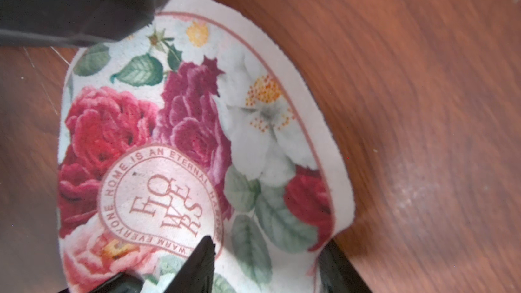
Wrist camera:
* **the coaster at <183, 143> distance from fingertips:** 2 in
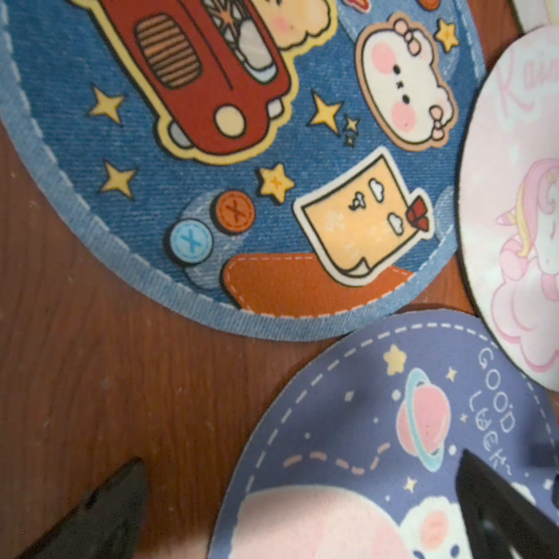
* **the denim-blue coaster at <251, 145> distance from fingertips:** 4 in
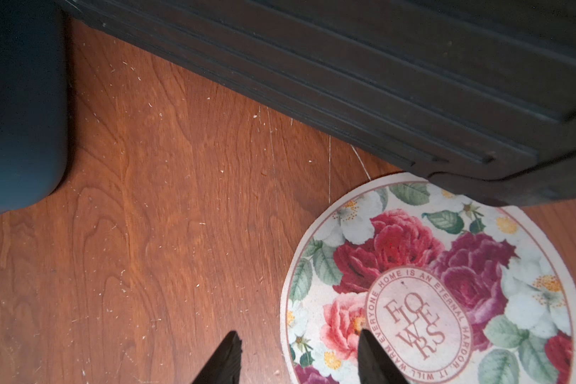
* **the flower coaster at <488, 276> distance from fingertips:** 5 in
